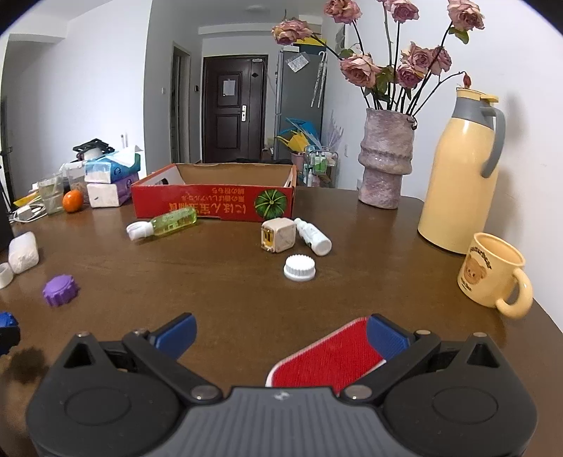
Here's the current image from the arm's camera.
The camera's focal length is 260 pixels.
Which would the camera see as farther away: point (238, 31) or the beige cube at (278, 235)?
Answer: point (238, 31)
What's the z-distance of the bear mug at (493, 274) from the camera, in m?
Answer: 0.272 m
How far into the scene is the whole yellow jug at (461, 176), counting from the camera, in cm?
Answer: 37.4 cm
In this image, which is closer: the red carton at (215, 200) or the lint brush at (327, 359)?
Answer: the lint brush
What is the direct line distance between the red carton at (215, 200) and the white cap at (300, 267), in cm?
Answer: 23.2 cm
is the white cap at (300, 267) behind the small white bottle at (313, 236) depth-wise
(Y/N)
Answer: N
